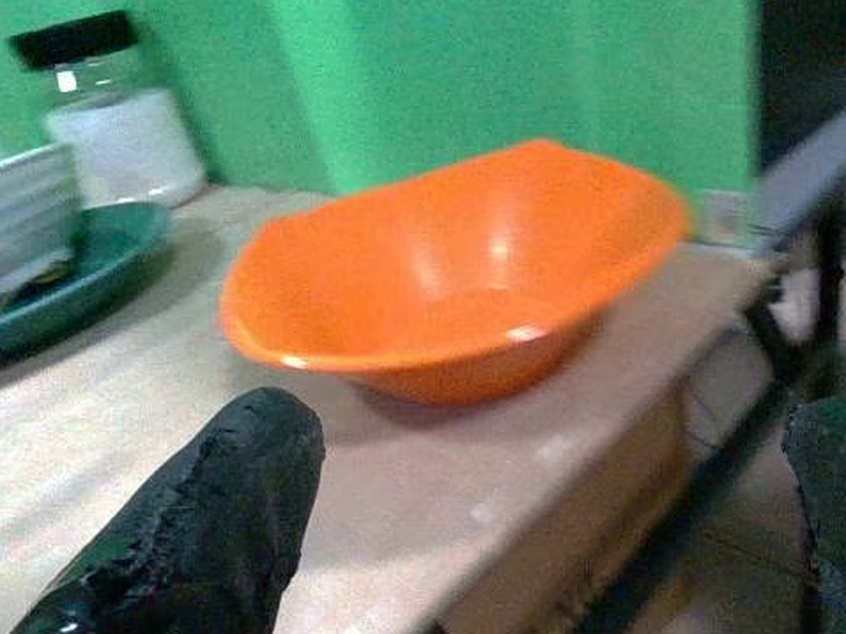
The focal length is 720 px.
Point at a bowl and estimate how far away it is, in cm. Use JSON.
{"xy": [7, 215], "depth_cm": 43.2}
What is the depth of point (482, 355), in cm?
22.1
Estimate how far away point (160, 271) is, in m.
0.481
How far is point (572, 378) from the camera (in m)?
0.281
